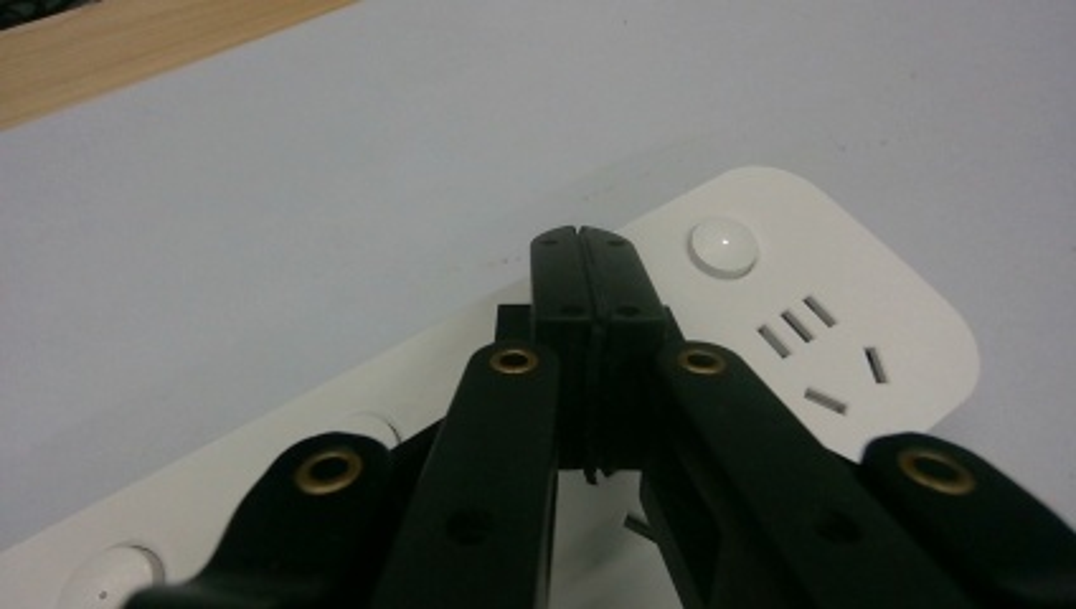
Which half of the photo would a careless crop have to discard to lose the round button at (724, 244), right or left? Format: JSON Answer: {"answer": "right"}
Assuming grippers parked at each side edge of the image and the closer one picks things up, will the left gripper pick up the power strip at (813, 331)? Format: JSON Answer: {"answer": "no"}
